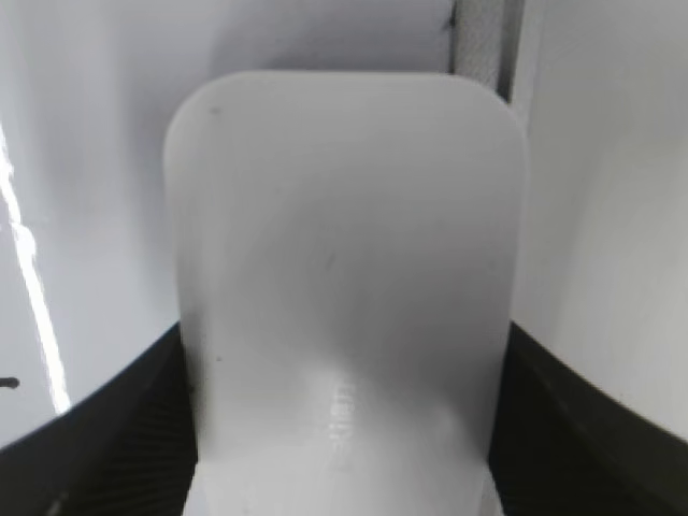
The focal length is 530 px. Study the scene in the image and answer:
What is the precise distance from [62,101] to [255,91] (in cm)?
7.2

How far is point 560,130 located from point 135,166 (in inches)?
4.27

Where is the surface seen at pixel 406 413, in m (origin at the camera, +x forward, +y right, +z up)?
(0.103, 0.012, -0.034)

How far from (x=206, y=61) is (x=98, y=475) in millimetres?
92

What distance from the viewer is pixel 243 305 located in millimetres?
96

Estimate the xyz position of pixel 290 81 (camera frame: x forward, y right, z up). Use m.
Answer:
(0.085, -0.009, 0.025)

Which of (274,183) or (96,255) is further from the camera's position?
(96,255)

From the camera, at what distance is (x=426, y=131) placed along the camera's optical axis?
86 mm

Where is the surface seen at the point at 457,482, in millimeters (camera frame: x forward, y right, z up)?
(109, 23, -50)

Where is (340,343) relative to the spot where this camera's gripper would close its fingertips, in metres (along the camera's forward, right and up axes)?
(-0.023, 0.000, 0.006)

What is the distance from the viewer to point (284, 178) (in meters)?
0.089

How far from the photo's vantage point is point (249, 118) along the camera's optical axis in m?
0.086

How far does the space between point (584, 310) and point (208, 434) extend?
0.367 feet

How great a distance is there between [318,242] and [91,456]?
0.150 ft

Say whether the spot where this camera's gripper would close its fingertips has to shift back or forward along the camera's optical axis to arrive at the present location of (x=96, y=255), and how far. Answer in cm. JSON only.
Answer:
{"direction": "forward", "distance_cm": 2.5}

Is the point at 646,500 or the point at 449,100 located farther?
the point at 449,100

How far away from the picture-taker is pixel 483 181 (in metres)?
0.089

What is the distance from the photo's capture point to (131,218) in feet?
0.467

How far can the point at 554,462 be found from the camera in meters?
0.078

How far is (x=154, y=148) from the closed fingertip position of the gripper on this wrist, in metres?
0.069

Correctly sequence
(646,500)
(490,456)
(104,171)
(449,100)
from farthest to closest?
(104,171) → (490,456) → (449,100) → (646,500)

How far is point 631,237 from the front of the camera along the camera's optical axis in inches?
5.81

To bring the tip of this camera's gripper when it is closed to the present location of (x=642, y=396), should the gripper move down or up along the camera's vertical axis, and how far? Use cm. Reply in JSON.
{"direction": "down", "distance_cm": 2.5}

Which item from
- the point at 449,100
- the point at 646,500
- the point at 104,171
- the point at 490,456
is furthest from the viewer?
the point at 104,171

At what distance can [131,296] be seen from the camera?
151 mm

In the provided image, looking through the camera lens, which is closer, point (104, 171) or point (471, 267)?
point (471, 267)

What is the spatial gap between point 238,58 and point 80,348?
0.099 metres
